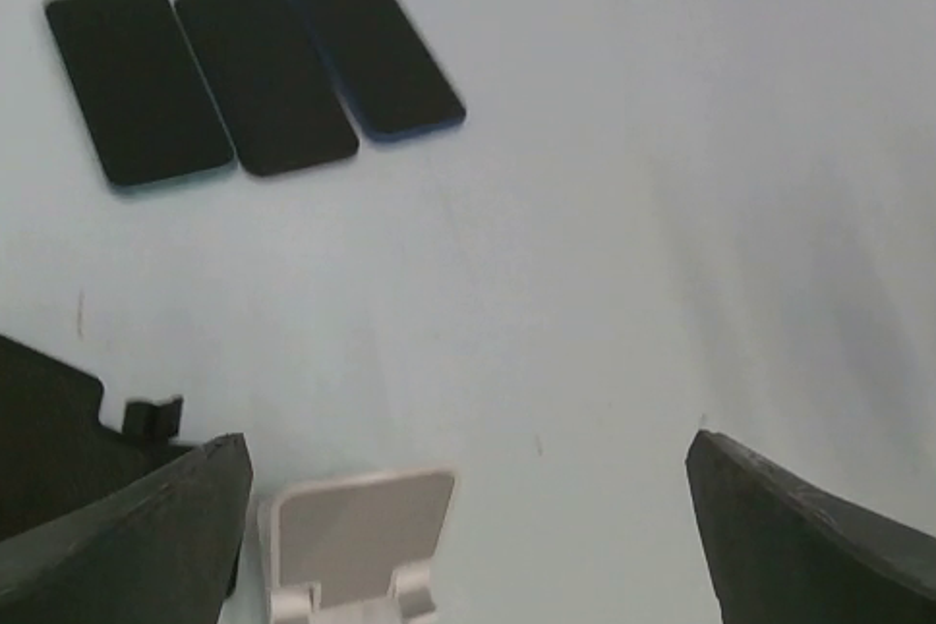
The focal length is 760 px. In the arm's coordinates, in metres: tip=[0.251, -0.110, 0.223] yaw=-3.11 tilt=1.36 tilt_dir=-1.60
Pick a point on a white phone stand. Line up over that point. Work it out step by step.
White phone stand: pixel (347, 543)
Going straight down, the gripper lands at: (363, 581)
Offset right in the image ≈ -0.010 m
Offset up in the image ≈ 0.007 m
Image right, in the arm's axes = (cos(yaw), sin(yaw)) = (cos(-3.11), sin(-3.11)) = (-1.000, -0.032)
Image up, in the arm's axes = (-sin(yaw), cos(yaw)) = (0.032, -1.000)
Move = offset right · image right + offset up · image up = -0.010 · (-1.000, -0.032) + 0.007 · (0.032, -1.000) = (0.010, -0.007) m
Target = tip + move = (0.251, -0.110) + (0.010, -0.007) = (0.261, -0.117) m
Distance to move = √(0.010² + (-0.007)²) = 0.012 m
Already lined up (within 0.02 m)? 0.012 < 0.02, so yes
